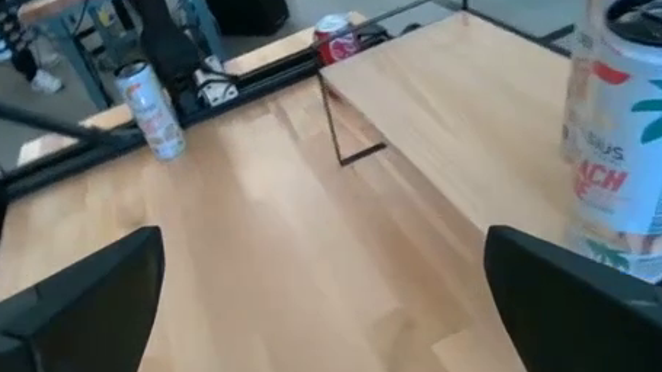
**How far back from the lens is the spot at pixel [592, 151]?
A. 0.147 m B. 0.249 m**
B. 0.249 m

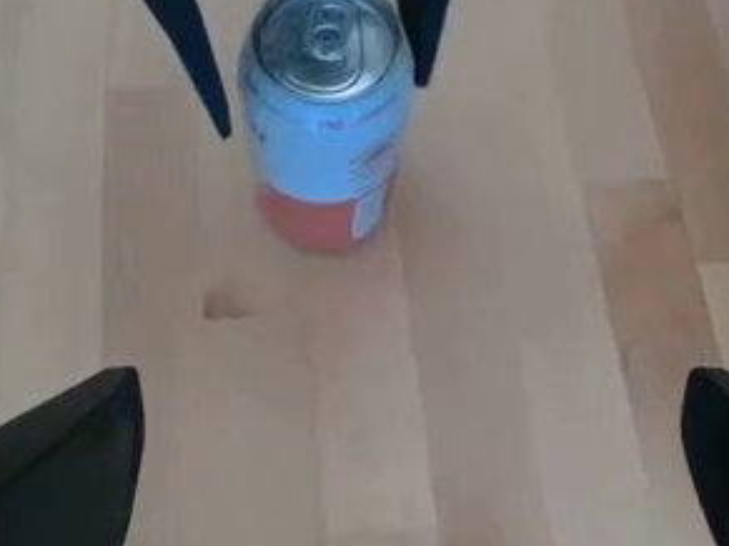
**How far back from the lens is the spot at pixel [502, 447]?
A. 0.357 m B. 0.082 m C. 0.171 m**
A. 0.357 m

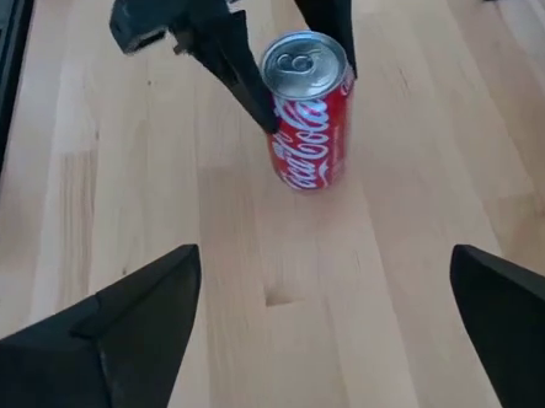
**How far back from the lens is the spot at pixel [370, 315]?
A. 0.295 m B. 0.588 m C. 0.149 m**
A. 0.295 m

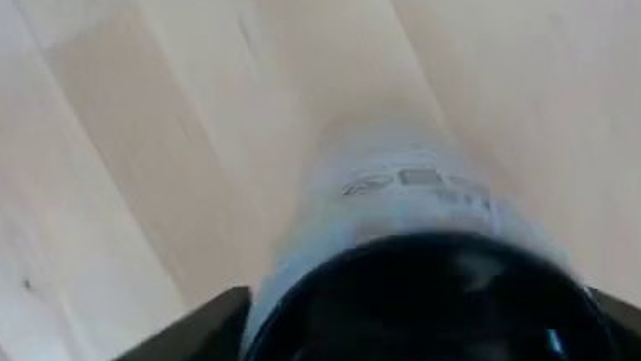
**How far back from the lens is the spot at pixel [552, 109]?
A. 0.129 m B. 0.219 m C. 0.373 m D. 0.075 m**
B. 0.219 m

